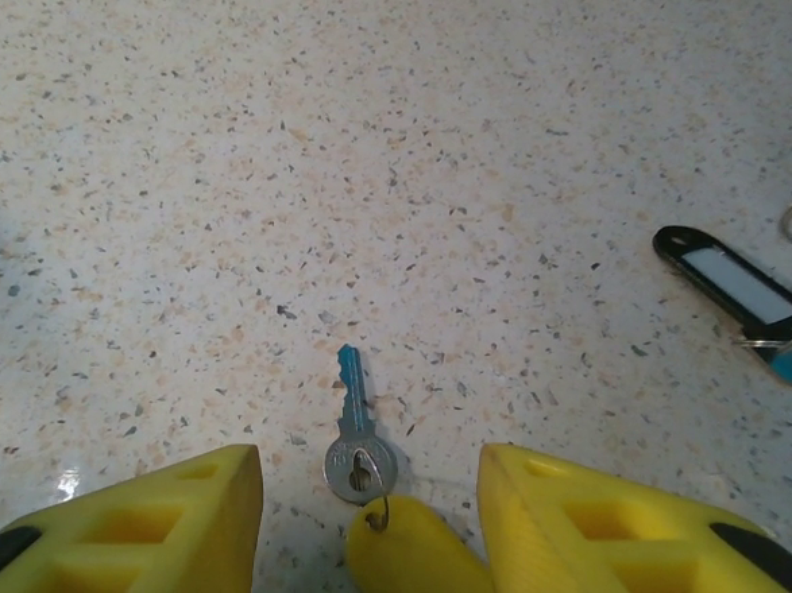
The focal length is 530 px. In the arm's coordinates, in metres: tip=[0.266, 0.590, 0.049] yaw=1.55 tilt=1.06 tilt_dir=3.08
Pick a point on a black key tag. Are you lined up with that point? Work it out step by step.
Black key tag: at (725, 275)
Spot straight below the gripper: (360, 505)
Offset right in the image ≈ 0.110 m
Offset up in the image ≈ 0.065 m
Image right, in the arm's axes = (cos(yaw), sin(yaw)) = (cos(1.55), sin(1.55)) = (0.021, 1.000)
Image up, in the arm's axes = (-sin(yaw), cos(yaw)) = (-1.000, 0.021)
Move = offset right * image right + offset up * image up = 0.110 * (0.021, 1.000) + 0.065 * (-1.000, 0.021) = (-0.063, 0.111) m
New position = tip + move = (0.266, 0.590) + (-0.063, 0.111) = (0.203, 0.701) m
Distance to move = sqrt((-0.063)^2 + 0.111^2) = 0.128 m
Lined up (within 0.02 m)? 0.128 >= 0.02, so no
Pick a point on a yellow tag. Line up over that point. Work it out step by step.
Yellow tag: at (414, 555)
Spot straight below the gripper: (360, 505)
Offset right in the image ≈ 0.011 m
Offset up in the image ≈ -0.011 m
Image right, in the arm's axes = (cos(yaw), sin(yaw)) = (cos(1.55), sin(1.55)) = (0.021, 1.000)
Image up, in the arm's axes = (-sin(yaw), cos(yaw)) = (-1.000, 0.021)
Move = offset right * image right + offset up * image up = 0.011 * (0.021, 1.000) + (-0.011) * (-1.000, 0.021) = (0.011, 0.011) m
New position = tip + move = (0.266, 0.590) + (0.011, 0.011) = (0.277, 0.601) m
Distance to move = sqrt(0.011^2 + 0.011^2) = 0.016 m
Already lined up (within 0.02 m)? 0.016 < 0.02, so yes
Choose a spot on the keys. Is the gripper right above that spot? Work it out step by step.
Keys: at (356, 438)
Spot straight below the gripper: (360, 505)
Offset right in the image ≈ -0.001 m
Offset up in the image ≈ 0.015 m
Image right, in the arm's axes = (cos(yaw), sin(yaw)) = (cos(1.55), sin(1.55)) = (0.021, 1.000)
Image up, in the arm's axes = (-sin(yaw), cos(yaw)) = (-1.000, 0.021)
Move = offset right * image right + offset up * image up = -0.001 * (0.021, 1.000) + 0.015 * (-1.000, 0.021) = (-0.015, -0.001) m
New position = tip + move = (0.266, 0.590) + (-0.015, -0.001) = (0.251, 0.589) m
Distance to move = sqrt((-0.015)^2 + (-0.001)^2) = 0.015 m
Lined up (within 0.02 m)? 0.015 < 0.02, so yes
